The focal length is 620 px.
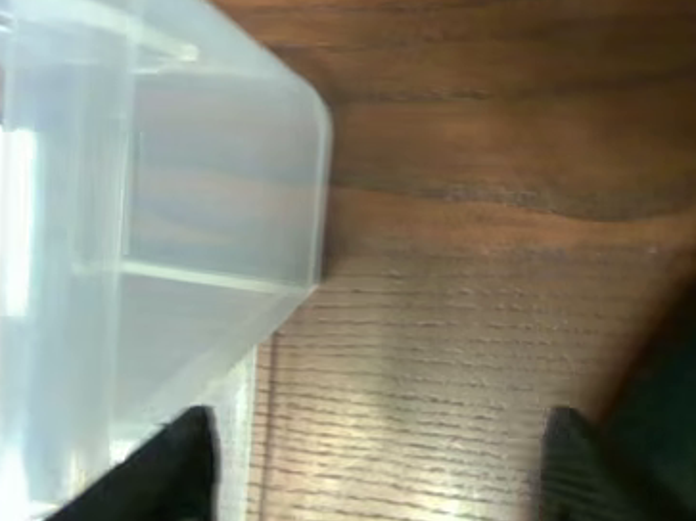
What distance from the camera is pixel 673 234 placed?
171 millimetres

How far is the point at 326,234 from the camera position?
0.201m

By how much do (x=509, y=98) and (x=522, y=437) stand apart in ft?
0.338

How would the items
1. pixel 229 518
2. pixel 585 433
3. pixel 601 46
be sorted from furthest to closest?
pixel 229 518 > pixel 601 46 > pixel 585 433

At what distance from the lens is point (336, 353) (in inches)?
8.06

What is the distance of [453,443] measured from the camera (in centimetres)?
19.7

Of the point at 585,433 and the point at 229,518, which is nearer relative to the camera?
the point at 585,433

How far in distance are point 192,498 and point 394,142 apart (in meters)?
0.130

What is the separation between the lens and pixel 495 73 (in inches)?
7.07

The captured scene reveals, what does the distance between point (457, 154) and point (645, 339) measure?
77mm

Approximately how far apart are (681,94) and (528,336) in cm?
8.2

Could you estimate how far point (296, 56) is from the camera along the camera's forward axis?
0.197 metres

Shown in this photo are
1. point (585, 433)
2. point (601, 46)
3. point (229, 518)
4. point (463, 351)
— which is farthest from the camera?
point (229, 518)

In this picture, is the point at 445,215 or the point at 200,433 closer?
the point at 200,433

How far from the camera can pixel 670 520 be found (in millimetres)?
62

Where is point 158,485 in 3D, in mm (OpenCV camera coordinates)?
(-21, 25, 73)

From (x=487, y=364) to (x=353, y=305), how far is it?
0.150ft

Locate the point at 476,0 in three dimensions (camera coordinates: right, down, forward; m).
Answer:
(0.038, -0.077, 0.179)

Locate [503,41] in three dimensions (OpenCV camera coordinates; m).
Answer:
(0.046, -0.065, 0.178)

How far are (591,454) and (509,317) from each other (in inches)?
4.44

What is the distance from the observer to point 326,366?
0.676 ft

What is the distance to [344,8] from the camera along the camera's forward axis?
19.0cm

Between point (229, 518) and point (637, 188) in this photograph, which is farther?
point (229, 518)
